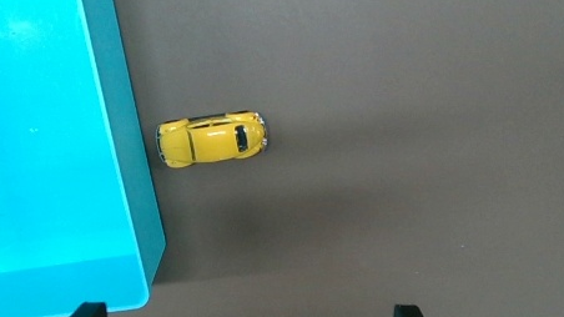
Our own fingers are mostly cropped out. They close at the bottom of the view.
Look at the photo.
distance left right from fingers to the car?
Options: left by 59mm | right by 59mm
left by 59mm
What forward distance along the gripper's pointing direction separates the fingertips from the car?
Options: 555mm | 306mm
306mm
